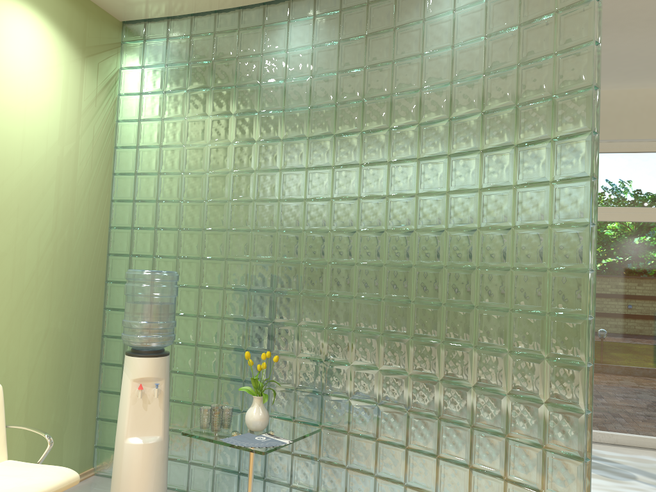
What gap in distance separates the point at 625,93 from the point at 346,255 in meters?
3.92

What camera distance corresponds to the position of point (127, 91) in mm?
4232

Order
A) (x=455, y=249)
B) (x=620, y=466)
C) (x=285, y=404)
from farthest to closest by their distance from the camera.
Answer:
(x=620, y=466), (x=285, y=404), (x=455, y=249)

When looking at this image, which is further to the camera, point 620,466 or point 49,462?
point 620,466

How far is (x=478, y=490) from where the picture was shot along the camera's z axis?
2791mm

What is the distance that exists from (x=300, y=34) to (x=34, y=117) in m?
1.74

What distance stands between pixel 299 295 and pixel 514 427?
59.3 inches

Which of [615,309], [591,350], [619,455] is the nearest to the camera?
[591,350]

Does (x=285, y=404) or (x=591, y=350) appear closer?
(x=591, y=350)

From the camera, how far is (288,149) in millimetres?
3713

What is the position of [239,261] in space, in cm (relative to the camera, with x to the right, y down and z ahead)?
(-59, 10, 381)

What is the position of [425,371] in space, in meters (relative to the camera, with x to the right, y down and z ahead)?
(0.53, 0.68, 3.06)

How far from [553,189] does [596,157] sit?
22 cm

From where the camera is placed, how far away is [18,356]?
344 centimetres

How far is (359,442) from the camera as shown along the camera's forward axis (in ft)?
10.8

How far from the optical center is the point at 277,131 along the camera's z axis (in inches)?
148

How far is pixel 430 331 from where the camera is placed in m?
3.06

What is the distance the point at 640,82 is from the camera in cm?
542

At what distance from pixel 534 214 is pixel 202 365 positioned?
7.86 feet

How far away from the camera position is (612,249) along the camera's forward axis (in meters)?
5.71

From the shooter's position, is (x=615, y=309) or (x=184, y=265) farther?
(x=615, y=309)

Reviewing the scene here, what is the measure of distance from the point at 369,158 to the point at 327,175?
0.31 meters

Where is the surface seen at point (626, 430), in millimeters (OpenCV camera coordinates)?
(2925, 1806, 5572)
